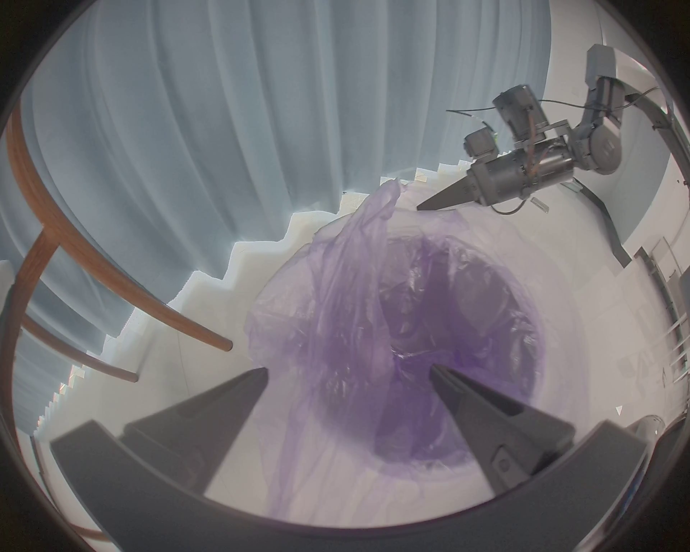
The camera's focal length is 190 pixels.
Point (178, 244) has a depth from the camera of 36.5 centimeters.
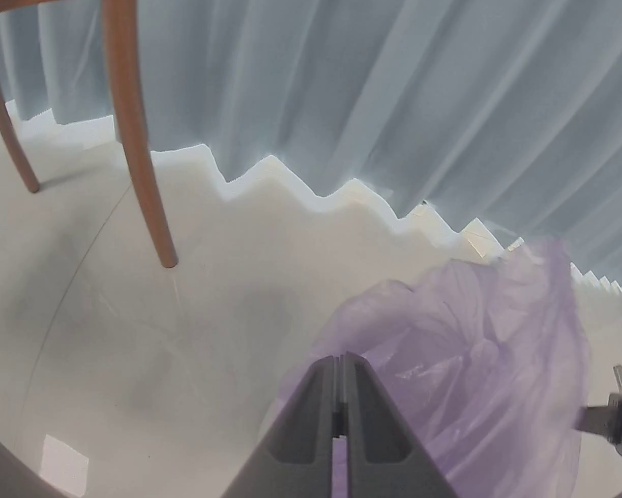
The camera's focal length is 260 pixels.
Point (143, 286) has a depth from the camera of 37.2 centimeters.
